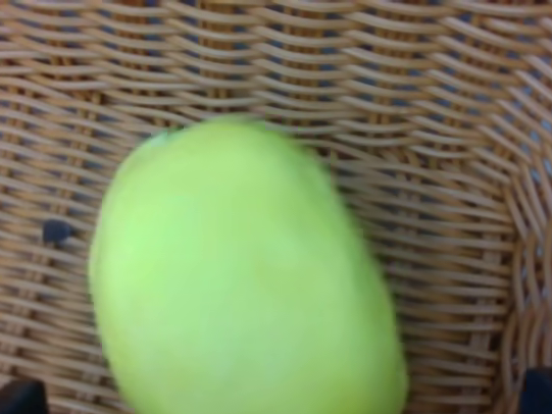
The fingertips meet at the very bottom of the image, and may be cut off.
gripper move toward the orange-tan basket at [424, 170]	Right: 0.046 m, then up: 0.023 m, then forward: 0.089 m
